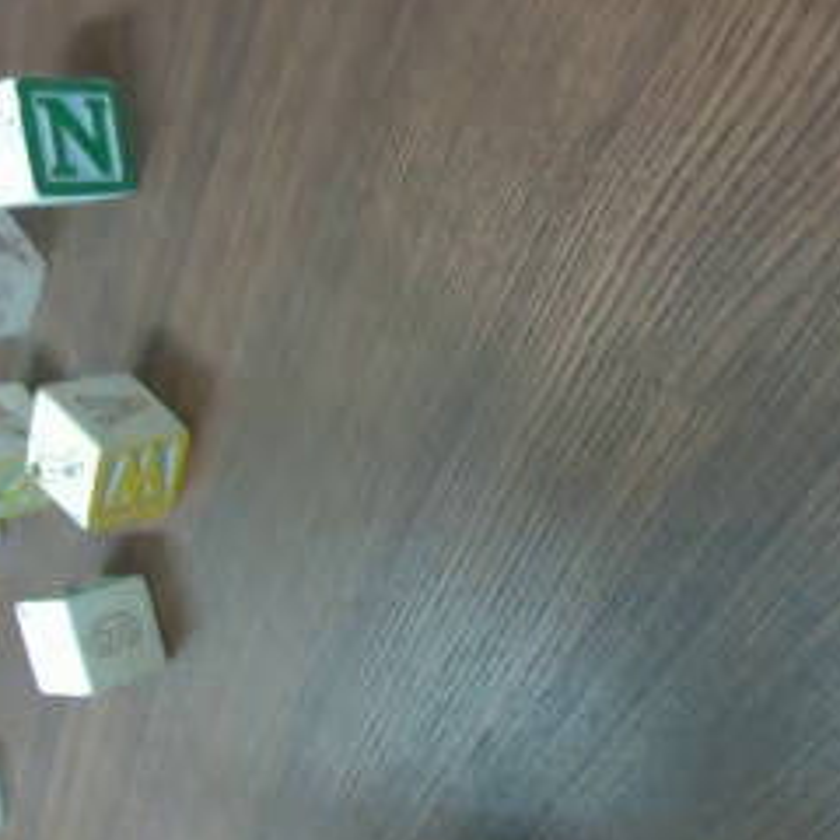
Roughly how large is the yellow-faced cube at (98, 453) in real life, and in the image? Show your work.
Real span ~ 4.3 cm
Edge pixels: (29, 453), (187, 453)
Apparent span = 187 - 29 = 158 px
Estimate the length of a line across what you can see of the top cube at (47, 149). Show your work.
Real span ~ 3.1 cm
Edge pixels: (41, 79), (52, 201)
Apparent span = sqrt((52 - 41)**2 + (201 - 79)**2) = 122 px
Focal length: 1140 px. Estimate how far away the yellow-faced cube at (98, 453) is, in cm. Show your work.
Distance from the camera = focal length * real span / apparent span = 1140 * 4.3 / 158 = 31.0 cm
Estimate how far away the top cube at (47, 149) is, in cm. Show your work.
Distance from the camera = focal length * real span / apparent span = 1140 * 3.1 / 122 = 29.0 cm
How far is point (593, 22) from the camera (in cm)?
21.6
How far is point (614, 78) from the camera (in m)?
0.216
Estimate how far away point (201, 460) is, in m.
0.325
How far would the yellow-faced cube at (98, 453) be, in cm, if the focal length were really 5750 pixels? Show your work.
Distance from the camera = focal length * real span / apparent span = 5750 * 4.3 / 158 = 156.5 cm
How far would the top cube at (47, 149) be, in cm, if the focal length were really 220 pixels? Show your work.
Distance from the camera = focal length * real span / apparent span = 220 * 3.1 / 122 = 5.6 cm
